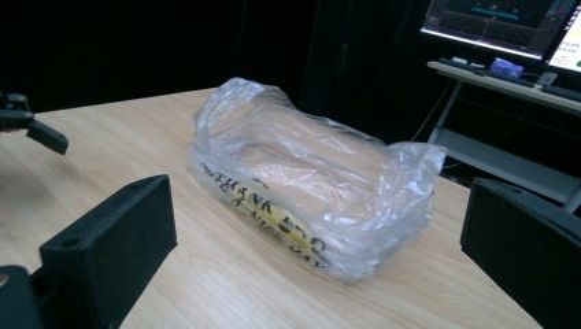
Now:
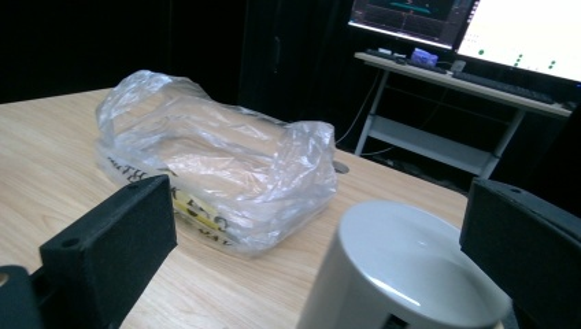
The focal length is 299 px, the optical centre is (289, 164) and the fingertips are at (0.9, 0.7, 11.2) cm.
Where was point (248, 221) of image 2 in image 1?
[348, 246]
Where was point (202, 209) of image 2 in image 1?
[298, 227]
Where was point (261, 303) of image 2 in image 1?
out of view
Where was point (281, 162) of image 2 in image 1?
[389, 187]
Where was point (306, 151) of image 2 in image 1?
[415, 176]
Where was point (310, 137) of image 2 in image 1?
[419, 161]
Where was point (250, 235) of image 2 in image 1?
[348, 261]
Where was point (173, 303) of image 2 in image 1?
[269, 326]
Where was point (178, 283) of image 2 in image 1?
[273, 304]
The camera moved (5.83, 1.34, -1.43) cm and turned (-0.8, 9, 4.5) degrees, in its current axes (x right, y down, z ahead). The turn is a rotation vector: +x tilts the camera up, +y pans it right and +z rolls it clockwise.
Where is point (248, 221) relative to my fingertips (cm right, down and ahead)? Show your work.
Same point in image 1: (348, 246)
Lens distortion: small
With the camera's turn undone = (348, 246) rotated by (0.8, -9, -4.5) degrees = (306, 237)
Shift in x = 306 - 248 = 58 px
Pixels from centre = 306 - 289 = 17 px
Depth = (focal length · move right - pixels from centre · move ahead) / shift = (299 · 5.83 - 17 · (-1.43)) / 58 = (1743.17 - (-24.31)) / 58 = 1767.48 / 58 = 30.5 cm
Right of the camera = (x - centre x) · depth / focal length = (248 - 289) · 30.5 / 299 = -4.2 cm
Down from the camera = (y - centre y) · depth / focal length = (221 - 164) · 30.5 / 299 = 5.8 cm
From the fingertips = (right, down, depth) - fingertips = (-4.2, 5.8, 30.5) - (0.9, 0.7, 11.2) = (-5.1, 5.1, 19.3) cm
Between the fingers? no
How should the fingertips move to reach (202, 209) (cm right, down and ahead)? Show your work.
Same point in image 1: (298, 227)
Lens distortion: small
With the camera's turn undone = (298, 227) rotated by (0.8, -9, -4.5) degrees = (256, 224)
Shift in x = 256 - 202 = 54 px
Pixels from centre = 256 - 289 = -33 px
Depth = (focal length · move right - pixels from centre · move ahead) / shift = (299 · 5.83 - (-33) · (-1.43)) / 54 = (1743.17 - 47.19) / 54 = 1695.98 / 54 = 31.4 cm
Right of the camera = (x - centre x) · depth / focal length = (202 - 289) · 31.4 / 299 = -9.1 cm
Down from the camera = (y - centre y) · depth / focal length = (209 - 164) · 31.4 / 299 = 4.7 cm
From the fingertips = (right, down, depth) - fingertips = (-9.1, 4.7, 31.4) - (0.9, 0.7, 11.2) = (-10.0, 4.0, 20.2) cm
Between the fingers? no
